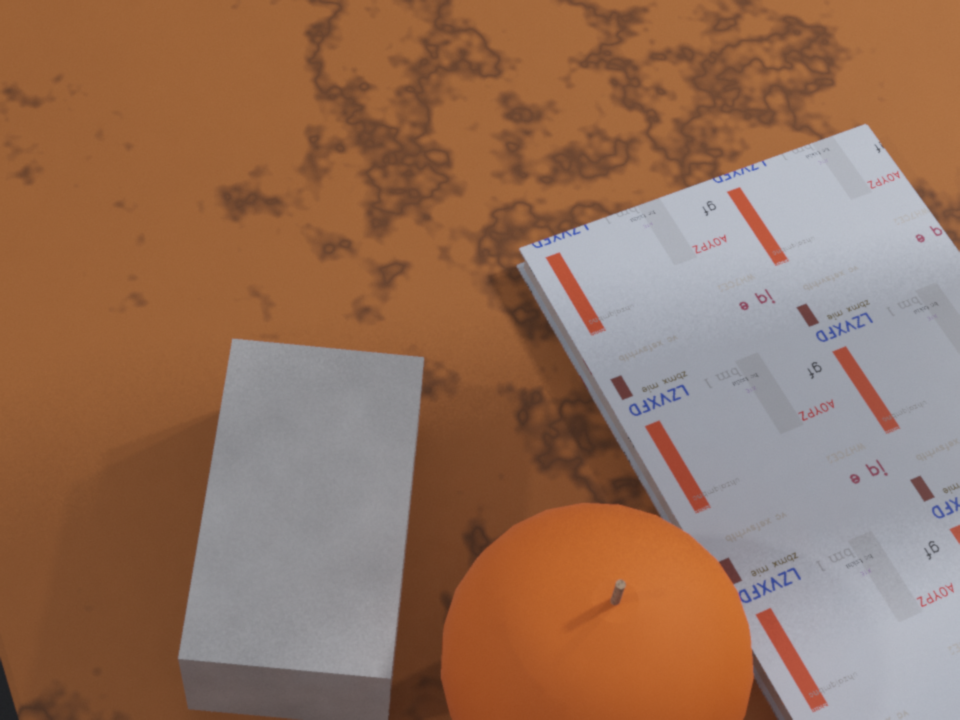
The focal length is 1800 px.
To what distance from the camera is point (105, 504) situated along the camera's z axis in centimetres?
54.0

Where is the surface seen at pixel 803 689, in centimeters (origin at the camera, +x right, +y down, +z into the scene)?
(9.2, 9.4, 51.3)

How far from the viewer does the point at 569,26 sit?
2.135ft

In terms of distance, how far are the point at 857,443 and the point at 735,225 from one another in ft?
0.286

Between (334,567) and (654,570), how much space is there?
9.1cm

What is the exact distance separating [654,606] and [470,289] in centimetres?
16.8

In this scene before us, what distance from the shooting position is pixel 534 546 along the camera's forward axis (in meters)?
0.465

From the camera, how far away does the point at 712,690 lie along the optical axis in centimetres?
45.3

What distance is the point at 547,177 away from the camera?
615mm

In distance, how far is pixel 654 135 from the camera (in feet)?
2.058

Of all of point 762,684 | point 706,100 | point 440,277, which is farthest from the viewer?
point 706,100

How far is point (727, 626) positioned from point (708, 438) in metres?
0.103

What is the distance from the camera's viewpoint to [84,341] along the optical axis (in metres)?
0.568

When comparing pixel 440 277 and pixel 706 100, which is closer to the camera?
pixel 440 277

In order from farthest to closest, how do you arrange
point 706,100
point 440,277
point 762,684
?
point 706,100, point 440,277, point 762,684

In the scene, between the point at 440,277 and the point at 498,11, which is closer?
the point at 440,277

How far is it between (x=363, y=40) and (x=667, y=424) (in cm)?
18.8

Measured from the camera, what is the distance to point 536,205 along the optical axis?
60.8cm

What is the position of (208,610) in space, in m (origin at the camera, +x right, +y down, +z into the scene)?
(-0.073, 0.067, 0.484)

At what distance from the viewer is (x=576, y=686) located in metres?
0.444

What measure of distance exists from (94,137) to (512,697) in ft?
0.873

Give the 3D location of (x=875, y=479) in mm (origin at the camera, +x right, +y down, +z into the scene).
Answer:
(121, 37, 550)
